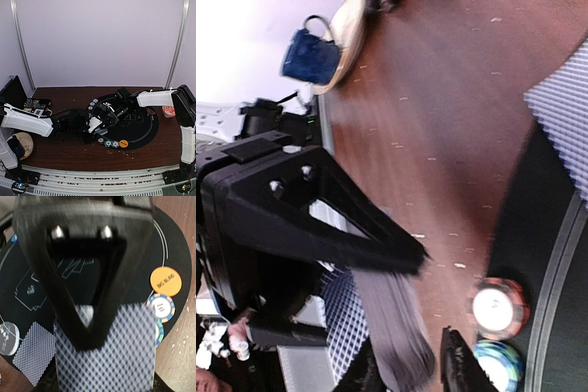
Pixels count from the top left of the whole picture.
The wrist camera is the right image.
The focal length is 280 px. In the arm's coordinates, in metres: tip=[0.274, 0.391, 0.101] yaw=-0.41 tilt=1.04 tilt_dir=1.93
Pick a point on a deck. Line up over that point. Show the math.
Deck: at (341, 315)
Spot straight below the gripper: (519, 310)
Gap right in the image ≈ -0.043 m
Gap up in the image ≈ 0.005 m
Image right, in the arm's axes = (cos(yaw), sin(yaw)) = (cos(-0.41), sin(-0.41)) = (0.917, -0.399)
Image up, in the arm's axes = (-sin(yaw), cos(yaw)) = (0.399, 0.917)
Move = gap right · image right + gap up · image up = -0.043 · (0.917, -0.399) + 0.005 · (0.399, 0.917) = (-0.037, 0.022) m
Goal = tip + move = (0.274, 0.391) + (-0.037, 0.022) = (0.237, 0.413) m
Distance to move = √((-0.037)² + 0.022²) = 0.043 m
Lined up to begin with (within 0.02 m)? 0.043 ≥ 0.02, so no
